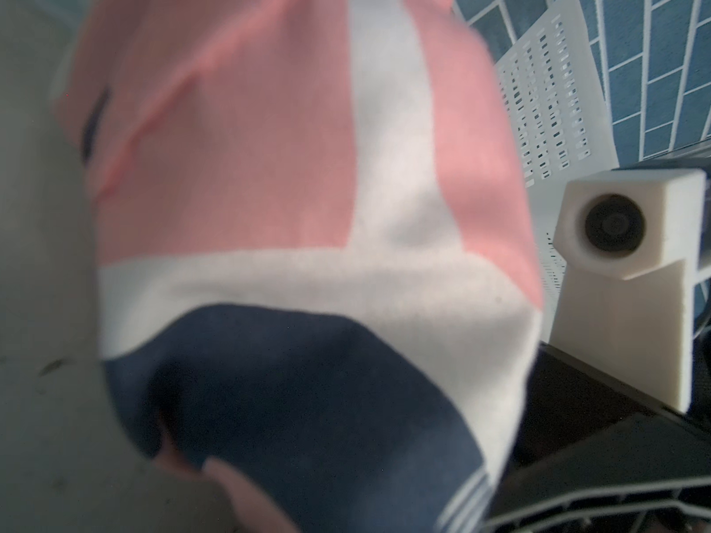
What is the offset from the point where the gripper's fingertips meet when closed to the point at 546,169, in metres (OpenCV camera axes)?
(0.169, -0.134, 0.174)

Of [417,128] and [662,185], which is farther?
[662,185]

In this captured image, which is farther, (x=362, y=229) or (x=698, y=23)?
(x=698, y=23)

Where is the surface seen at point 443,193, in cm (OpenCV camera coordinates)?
(1.5, -1.1, 5.0)

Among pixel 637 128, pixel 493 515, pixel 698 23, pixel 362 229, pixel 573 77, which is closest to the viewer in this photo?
pixel 362 229

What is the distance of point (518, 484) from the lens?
0.240ft

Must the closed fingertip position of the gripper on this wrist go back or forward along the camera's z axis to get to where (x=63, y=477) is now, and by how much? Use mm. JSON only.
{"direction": "back", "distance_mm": 34}

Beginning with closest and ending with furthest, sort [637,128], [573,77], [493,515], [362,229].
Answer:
[362,229], [493,515], [573,77], [637,128]

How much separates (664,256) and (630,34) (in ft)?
1.559

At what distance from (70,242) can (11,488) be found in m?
0.047

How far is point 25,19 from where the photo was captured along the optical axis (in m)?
0.070

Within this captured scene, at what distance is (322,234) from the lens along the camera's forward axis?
0.159 feet

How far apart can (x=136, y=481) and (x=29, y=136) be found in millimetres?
77

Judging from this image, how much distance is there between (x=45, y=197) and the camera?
0.218 feet

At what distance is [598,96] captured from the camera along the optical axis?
0.241m

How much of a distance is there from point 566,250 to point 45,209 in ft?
0.461

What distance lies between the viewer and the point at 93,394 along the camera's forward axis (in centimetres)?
6.6

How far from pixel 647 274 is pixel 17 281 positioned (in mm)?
158

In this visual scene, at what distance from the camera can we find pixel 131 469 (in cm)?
6.8

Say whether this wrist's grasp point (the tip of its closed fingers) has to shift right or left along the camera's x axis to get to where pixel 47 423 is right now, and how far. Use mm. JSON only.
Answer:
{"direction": "left", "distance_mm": 63}

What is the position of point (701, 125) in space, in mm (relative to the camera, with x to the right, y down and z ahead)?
(586, -223, 517)

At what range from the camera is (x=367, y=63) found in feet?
0.153

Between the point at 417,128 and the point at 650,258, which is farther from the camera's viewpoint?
the point at 650,258

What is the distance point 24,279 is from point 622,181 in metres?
0.145

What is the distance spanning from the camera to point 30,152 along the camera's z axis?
0.066 m

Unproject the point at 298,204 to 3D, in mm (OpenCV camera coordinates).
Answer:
(-9, -9, 47)

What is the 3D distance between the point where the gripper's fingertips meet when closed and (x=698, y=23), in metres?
0.593
